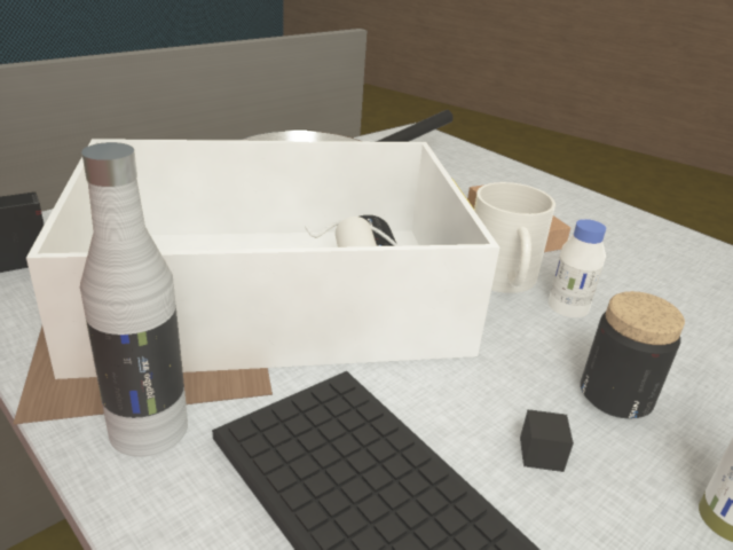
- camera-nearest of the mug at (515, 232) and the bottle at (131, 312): the bottle
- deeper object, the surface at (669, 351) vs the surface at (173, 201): the surface at (173, 201)
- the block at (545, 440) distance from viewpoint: 0.486 m
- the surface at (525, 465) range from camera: 0.502 m
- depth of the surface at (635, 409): 0.545 m
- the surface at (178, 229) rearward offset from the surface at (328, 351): 0.188 m
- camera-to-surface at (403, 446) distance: 0.489 m
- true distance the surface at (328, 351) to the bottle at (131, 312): 0.209 m
